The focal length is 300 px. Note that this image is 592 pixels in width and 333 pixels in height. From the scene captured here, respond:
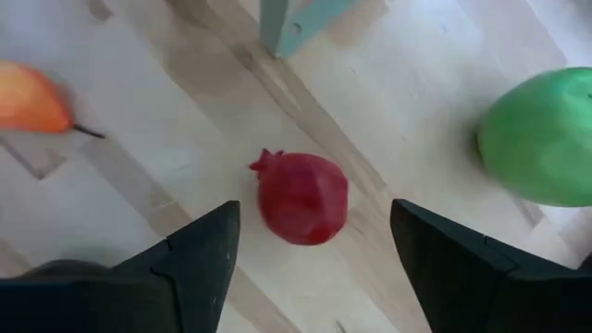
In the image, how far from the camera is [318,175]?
0.463 feet

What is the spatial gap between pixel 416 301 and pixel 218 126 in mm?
166

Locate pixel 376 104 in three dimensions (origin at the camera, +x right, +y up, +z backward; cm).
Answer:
(5.2, 3.7, -19.0)

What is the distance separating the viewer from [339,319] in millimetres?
185

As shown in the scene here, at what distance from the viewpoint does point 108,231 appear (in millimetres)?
162

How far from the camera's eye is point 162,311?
5.5 cm

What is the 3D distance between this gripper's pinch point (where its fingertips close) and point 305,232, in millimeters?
34

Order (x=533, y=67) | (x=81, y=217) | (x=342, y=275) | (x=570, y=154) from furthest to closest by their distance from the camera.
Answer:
(x=533, y=67) → (x=342, y=275) → (x=81, y=217) → (x=570, y=154)

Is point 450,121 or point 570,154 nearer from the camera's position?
point 570,154

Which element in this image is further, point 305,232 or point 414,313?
point 414,313

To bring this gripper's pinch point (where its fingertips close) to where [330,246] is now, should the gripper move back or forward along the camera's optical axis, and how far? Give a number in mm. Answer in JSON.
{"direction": "forward", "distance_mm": 75}

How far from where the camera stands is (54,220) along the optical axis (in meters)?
0.158

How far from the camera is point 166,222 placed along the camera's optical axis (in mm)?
168

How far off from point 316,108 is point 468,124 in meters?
0.105

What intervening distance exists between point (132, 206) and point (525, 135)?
21.1 cm

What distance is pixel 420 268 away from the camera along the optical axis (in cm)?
8.7

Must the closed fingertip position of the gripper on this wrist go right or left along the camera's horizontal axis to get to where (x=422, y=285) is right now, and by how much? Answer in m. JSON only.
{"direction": "right", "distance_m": 0.027}

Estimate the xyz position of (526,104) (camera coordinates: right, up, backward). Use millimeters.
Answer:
(121, 31, -155)

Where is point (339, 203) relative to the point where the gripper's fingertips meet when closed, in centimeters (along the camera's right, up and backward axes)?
(1.1, 0.0, -3.3)

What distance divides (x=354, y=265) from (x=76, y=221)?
0.160 metres

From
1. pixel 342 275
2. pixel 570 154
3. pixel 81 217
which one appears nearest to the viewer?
pixel 570 154

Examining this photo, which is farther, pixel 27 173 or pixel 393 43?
pixel 393 43

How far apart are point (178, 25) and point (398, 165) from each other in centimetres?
15.5

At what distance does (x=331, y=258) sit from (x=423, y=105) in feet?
0.374

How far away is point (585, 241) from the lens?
0.711 feet

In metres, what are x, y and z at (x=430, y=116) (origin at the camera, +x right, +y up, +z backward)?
(0.089, 0.031, -0.196)

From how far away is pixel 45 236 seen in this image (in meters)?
0.157
